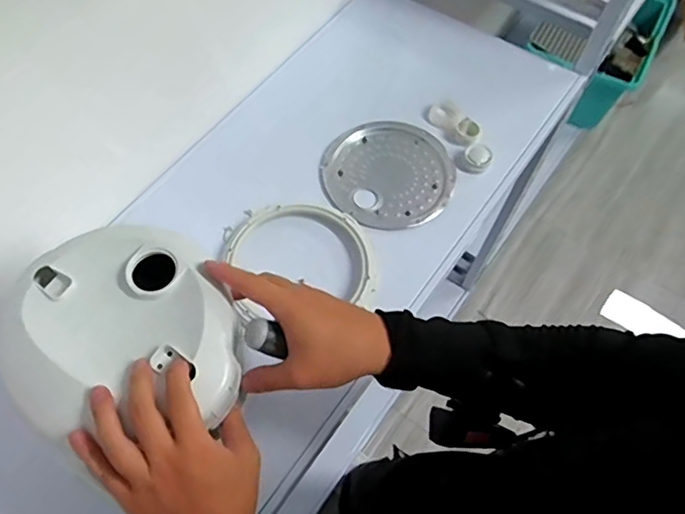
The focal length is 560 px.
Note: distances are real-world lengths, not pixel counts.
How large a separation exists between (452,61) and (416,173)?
335mm

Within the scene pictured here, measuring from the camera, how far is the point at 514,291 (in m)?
2.285

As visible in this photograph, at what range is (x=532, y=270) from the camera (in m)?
2.247

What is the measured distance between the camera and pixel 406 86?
1.114 meters

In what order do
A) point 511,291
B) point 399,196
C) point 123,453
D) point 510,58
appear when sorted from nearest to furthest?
point 123,453 → point 399,196 → point 510,58 → point 511,291

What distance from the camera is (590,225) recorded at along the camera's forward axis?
2155mm

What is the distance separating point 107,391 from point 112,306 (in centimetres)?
8.8

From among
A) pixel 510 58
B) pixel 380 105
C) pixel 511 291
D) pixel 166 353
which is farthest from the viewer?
pixel 511 291

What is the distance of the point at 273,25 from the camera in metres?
1.026

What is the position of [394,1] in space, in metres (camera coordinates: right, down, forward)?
(0.095, -0.470, 1.046)

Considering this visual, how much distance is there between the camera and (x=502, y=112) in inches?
44.00

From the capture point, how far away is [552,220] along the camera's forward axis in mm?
2144

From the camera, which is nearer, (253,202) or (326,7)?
(326,7)

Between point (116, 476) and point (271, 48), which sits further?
point (271, 48)

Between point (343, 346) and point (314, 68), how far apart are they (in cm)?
79.3

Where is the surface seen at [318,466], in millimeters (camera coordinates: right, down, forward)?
(-64, 555, 1495)

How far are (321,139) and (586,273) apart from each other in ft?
4.790

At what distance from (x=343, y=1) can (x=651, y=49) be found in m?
1.354

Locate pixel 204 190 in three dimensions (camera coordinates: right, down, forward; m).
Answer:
(-0.296, -0.143, 1.187)

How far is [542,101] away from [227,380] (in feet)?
2.774

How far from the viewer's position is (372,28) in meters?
1.054

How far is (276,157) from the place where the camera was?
1.207 meters

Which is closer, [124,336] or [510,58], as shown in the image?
[124,336]
